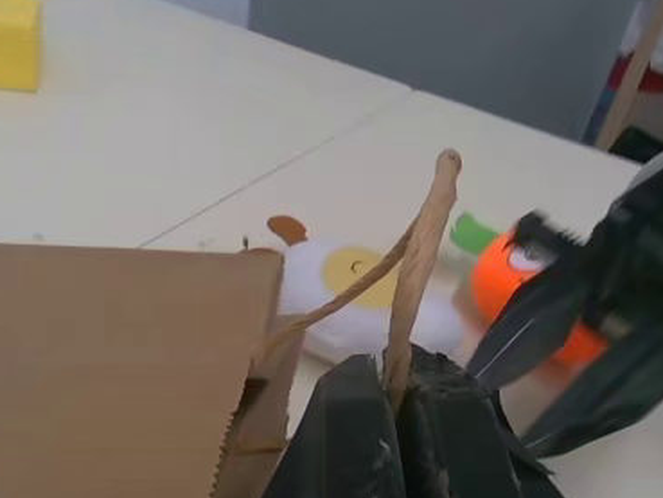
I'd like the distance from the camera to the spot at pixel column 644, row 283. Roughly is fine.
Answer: Approx. 18 centimetres.
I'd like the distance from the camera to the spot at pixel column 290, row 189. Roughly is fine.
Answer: Approx. 47 centimetres.
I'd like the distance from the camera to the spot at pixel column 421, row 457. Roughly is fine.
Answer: Approx. 7 centimetres.
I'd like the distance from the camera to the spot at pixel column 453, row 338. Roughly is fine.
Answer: Approx. 35 centimetres.
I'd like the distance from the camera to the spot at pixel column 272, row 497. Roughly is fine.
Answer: Approx. 7 centimetres.
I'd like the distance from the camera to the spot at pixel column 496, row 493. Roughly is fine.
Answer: Approx. 6 centimetres.
